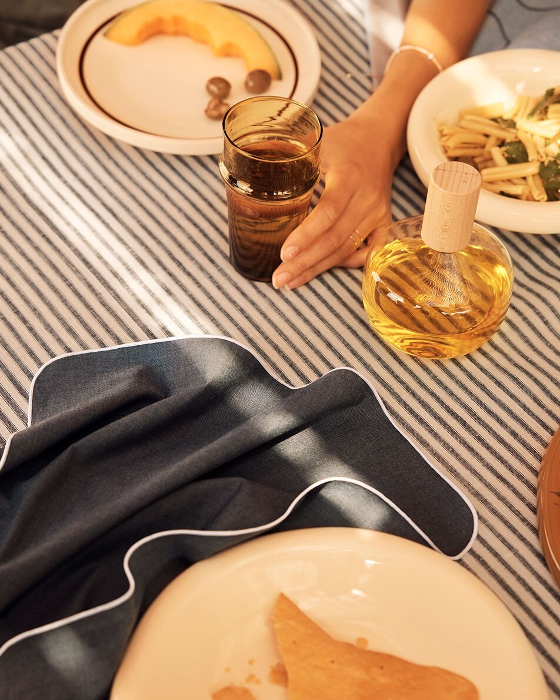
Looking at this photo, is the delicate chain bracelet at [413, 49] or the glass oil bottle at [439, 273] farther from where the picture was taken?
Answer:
the delicate chain bracelet
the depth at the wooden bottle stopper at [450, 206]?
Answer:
30.9 inches
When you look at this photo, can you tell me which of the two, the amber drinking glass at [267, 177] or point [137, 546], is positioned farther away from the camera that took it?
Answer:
the amber drinking glass at [267, 177]
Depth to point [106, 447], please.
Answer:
31.2 inches
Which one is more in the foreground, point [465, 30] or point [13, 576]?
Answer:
point [13, 576]
